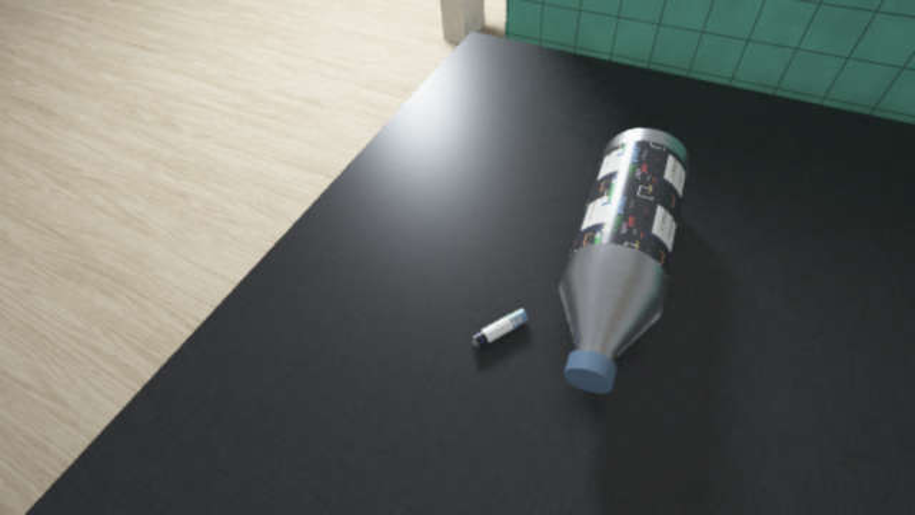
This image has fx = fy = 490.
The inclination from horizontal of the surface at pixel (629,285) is 32 deg.
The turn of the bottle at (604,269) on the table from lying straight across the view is 68 deg.
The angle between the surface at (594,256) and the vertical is 60 deg.
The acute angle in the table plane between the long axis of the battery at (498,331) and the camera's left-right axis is 30 deg.
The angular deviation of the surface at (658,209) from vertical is 62 deg.
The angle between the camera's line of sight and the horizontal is 53 deg.
